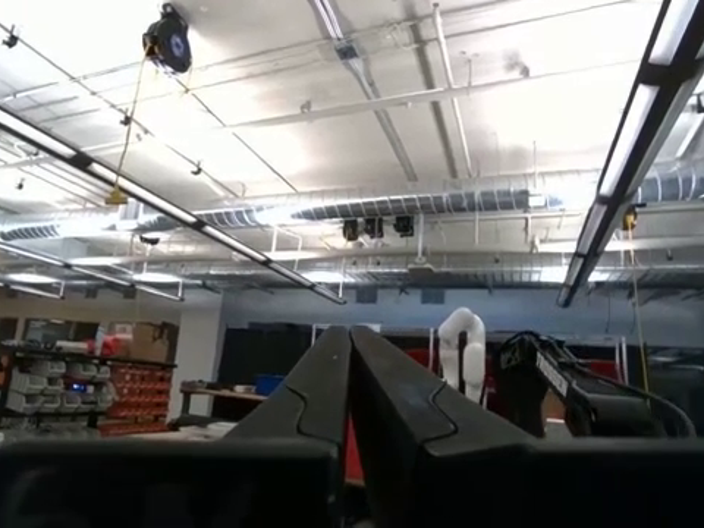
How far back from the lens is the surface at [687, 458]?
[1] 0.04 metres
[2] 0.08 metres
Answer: 1
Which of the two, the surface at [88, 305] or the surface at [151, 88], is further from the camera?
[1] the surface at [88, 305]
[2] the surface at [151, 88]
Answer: 1
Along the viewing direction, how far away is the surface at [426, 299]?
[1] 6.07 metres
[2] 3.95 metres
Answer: 1
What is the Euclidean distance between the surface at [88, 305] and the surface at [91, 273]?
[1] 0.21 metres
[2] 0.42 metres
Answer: 2
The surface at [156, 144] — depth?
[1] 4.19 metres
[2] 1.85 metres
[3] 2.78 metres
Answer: 1
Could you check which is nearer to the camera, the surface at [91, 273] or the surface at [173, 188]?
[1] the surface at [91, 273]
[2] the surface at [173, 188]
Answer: 2
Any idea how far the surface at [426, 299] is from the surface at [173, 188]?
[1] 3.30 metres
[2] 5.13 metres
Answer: 1
